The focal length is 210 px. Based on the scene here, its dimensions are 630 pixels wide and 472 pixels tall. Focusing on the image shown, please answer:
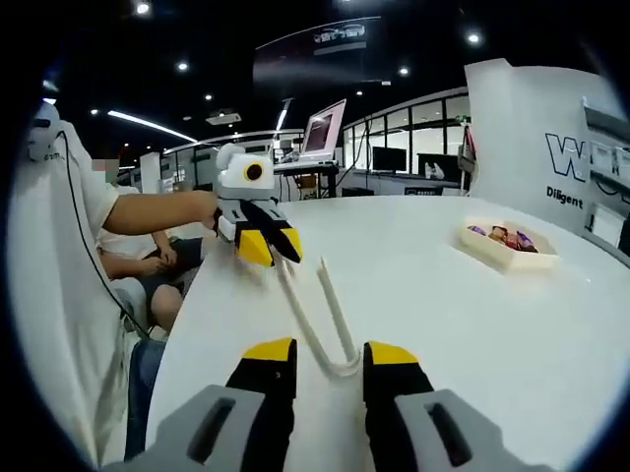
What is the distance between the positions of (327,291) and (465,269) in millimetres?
181

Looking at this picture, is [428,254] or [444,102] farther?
[444,102]

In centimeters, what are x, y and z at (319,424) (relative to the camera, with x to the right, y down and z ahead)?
(-0.4, 9.2, 7.9)

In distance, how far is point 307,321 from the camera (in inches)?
6.32

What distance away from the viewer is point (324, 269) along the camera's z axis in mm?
238

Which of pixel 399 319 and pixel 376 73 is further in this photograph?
pixel 376 73

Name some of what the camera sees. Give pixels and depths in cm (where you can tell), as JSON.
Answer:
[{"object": "white table", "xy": [472, 324], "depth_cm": 13.7}, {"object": "pale matt tray", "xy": [507, 251]}]

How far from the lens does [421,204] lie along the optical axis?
2.107 feet

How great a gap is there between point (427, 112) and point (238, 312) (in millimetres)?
4390

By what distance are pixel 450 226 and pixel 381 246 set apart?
22.0 cm

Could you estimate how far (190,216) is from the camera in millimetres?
313

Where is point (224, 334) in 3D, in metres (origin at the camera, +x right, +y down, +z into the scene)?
(-0.081, 0.069, 0.140)

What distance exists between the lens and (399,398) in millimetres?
55

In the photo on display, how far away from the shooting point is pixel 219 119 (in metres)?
3.949

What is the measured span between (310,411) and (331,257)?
7.92 inches

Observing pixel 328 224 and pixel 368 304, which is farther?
pixel 328 224

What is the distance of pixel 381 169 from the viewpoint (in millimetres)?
2640

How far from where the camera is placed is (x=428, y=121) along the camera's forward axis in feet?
10.107
